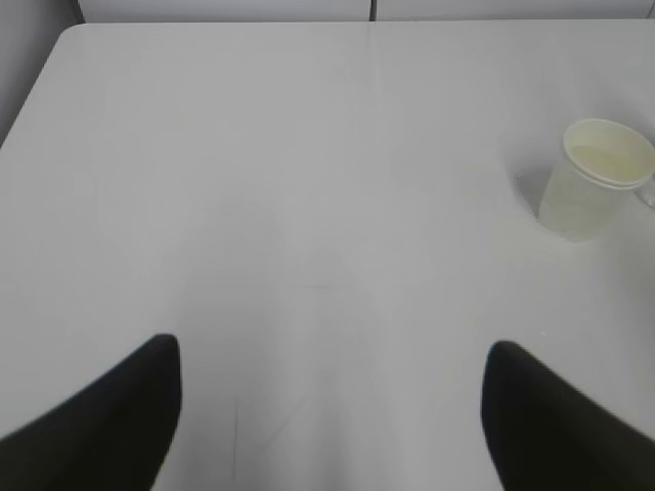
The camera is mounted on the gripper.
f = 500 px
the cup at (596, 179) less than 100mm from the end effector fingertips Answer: No.
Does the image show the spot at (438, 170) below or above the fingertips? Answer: Above.
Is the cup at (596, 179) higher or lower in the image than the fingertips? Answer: Higher.
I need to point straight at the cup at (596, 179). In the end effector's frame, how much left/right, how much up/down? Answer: 195mm to the right and 28mm down.
